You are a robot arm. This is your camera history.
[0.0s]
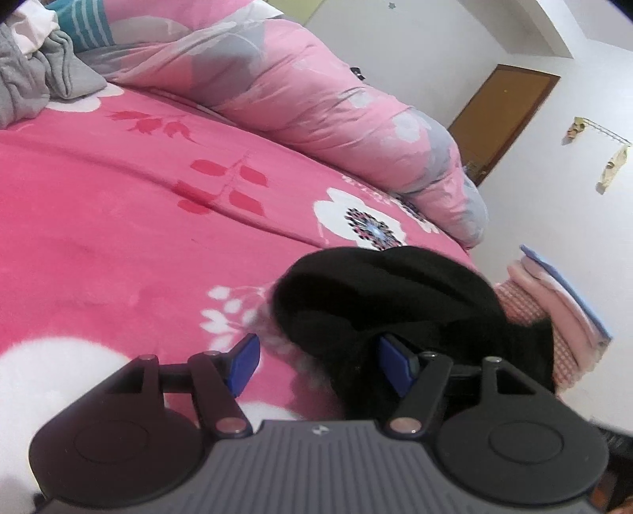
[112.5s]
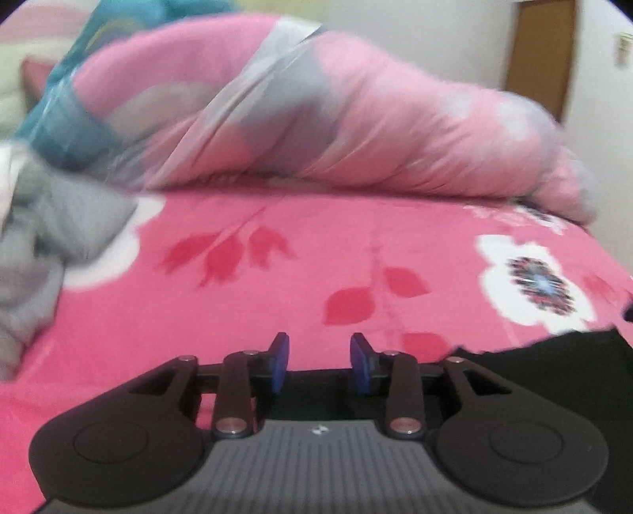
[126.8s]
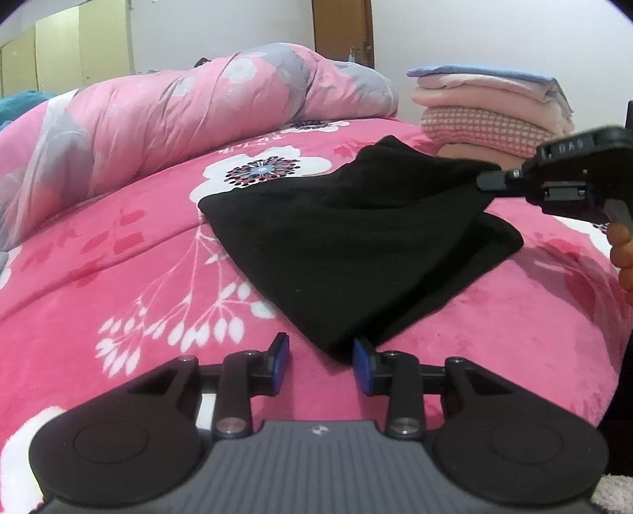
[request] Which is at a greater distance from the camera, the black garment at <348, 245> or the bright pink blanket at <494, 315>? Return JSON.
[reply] {"answer": "black garment"}
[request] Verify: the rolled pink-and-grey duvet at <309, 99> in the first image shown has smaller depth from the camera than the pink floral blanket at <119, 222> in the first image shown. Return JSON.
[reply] {"answer": false}
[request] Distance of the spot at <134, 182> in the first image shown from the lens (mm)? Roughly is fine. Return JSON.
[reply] {"answer_mm": 227}
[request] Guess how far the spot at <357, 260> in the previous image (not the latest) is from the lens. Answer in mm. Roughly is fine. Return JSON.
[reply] {"answer_mm": 289}
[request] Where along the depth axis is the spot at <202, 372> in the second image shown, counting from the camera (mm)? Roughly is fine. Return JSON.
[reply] {"answer_mm": 92}
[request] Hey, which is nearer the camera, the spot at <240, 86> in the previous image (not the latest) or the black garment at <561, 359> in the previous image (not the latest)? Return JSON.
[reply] {"answer": "black garment at <561, 359> in the previous image (not the latest)"}
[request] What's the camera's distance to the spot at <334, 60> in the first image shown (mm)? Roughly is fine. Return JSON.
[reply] {"answer_mm": 549}
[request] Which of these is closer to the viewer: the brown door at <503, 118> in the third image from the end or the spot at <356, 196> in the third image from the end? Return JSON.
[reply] {"answer": "spot at <356, 196> in the third image from the end"}
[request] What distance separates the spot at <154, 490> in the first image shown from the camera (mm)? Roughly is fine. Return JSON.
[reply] {"answer_mm": 38}
